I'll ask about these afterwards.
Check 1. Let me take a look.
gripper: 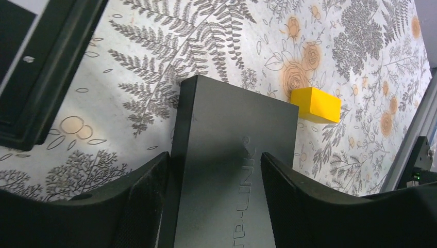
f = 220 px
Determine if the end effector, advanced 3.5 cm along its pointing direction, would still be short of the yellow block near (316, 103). yes
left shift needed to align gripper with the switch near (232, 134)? no
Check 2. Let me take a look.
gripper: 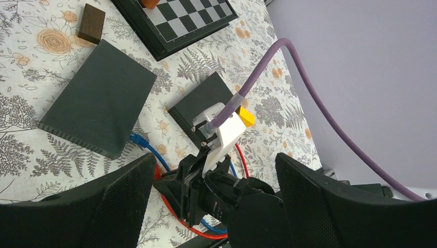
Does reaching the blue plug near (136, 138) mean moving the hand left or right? left
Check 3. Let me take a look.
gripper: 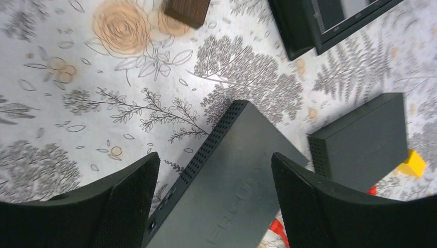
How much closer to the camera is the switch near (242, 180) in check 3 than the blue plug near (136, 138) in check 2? 14 cm
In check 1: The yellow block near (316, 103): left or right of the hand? right
